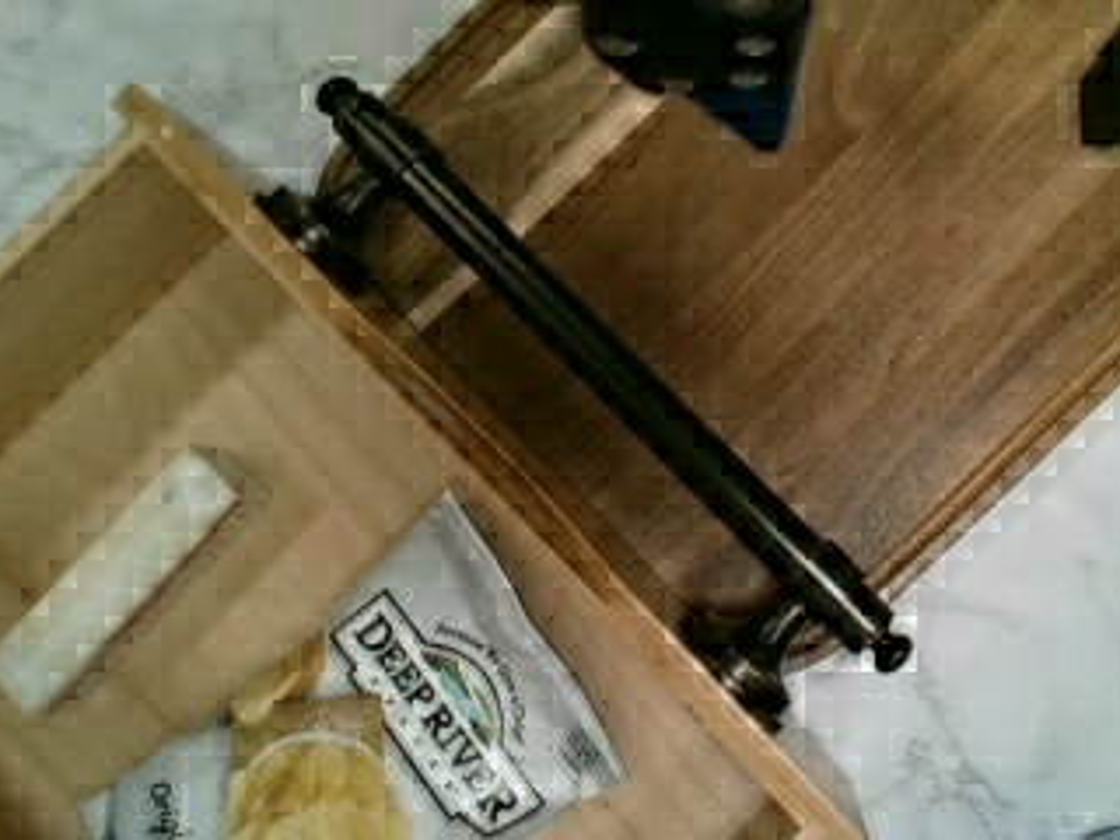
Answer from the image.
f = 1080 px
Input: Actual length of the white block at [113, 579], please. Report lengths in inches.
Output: 4.6 inches end to end.
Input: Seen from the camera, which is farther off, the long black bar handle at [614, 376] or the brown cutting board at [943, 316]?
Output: The brown cutting board is farther.
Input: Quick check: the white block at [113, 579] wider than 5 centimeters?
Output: No.
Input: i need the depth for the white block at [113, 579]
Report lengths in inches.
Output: Somewhere near 16.3 inches.
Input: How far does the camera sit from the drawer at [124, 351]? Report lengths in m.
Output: 0.457 meters from the camera.
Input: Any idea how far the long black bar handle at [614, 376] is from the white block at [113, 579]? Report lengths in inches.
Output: 8.2 inches
